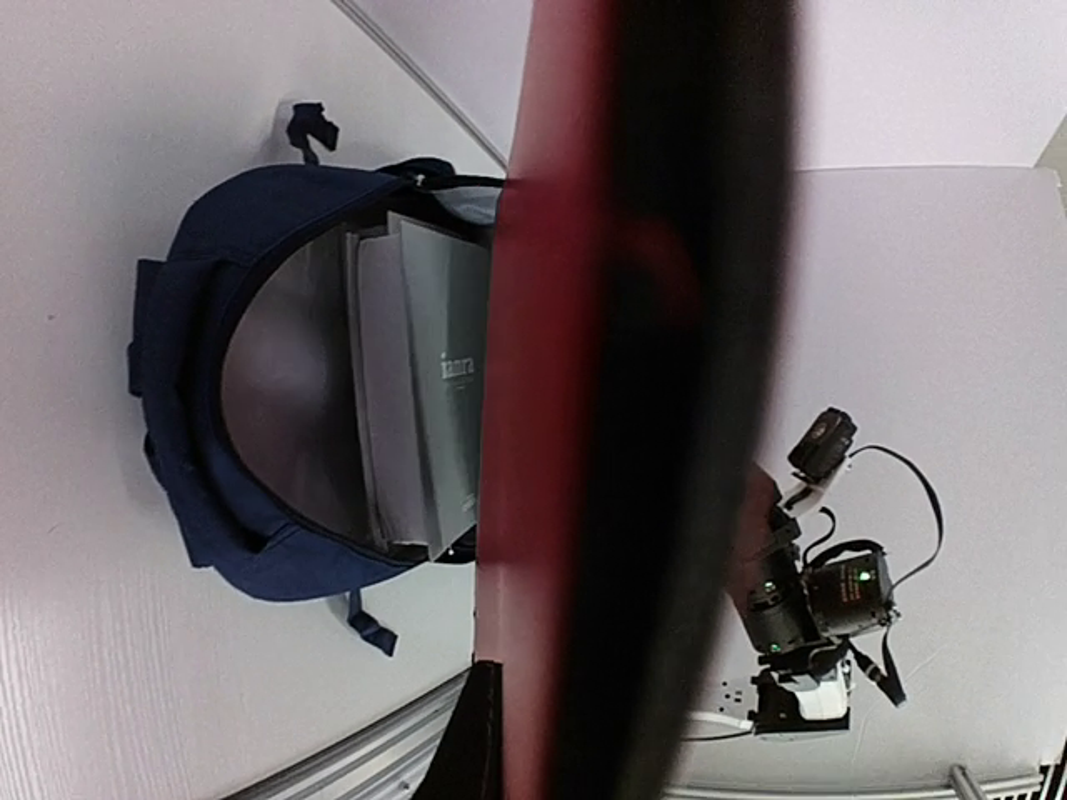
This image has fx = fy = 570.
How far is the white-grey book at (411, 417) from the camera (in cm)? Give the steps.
True size ~ 21.5 cm
Edges: (407, 544), (419, 221)
Apparent size = sqrt((419 - 407)**2 + (544 - 221)**2) = 323 px
Distance from the camera = focal length * true size / apparent size = 570 * 21.5 / 323 = 37.9 cm
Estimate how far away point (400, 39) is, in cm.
57.3
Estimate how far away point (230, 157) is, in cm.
36.0
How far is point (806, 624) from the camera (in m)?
0.378
